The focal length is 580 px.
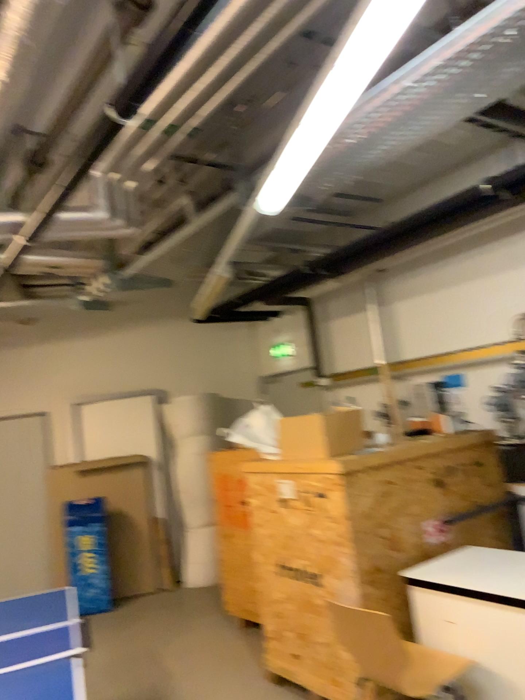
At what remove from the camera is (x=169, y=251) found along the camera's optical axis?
4.02 m

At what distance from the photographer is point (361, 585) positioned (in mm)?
3193

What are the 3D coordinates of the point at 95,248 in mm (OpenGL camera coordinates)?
(-1239, 700, -4352)

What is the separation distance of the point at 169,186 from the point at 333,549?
2.66 meters

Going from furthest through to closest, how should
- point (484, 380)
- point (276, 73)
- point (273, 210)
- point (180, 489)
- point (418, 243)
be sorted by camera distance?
point (180, 489)
point (484, 380)
point (418, 243)
point (273, 210)
point (276, 73)

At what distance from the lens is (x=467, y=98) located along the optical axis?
255 cm

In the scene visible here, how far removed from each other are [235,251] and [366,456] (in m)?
1.62

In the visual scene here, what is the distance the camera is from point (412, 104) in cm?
256

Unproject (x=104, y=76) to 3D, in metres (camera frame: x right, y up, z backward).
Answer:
(-0.80, 1.34, -2.94)

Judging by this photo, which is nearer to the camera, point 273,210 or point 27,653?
point 27,653

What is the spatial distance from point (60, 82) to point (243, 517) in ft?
8.50

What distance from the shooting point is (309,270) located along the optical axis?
16.2 feet

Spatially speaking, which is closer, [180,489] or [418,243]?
[418,243]

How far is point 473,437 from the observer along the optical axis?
366 centimetres

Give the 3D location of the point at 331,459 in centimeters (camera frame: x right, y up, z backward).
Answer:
(41, -69, -342)

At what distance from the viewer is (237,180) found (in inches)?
180

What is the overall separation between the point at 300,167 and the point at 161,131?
42.6 inches

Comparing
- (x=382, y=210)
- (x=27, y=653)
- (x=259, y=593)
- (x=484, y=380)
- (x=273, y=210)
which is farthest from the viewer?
(x=484, y=380)

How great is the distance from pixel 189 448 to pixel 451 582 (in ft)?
9.11

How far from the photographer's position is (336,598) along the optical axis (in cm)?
326

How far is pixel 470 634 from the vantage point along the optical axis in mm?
2650

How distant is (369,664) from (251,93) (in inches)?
109

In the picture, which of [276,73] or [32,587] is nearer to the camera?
[276,73]
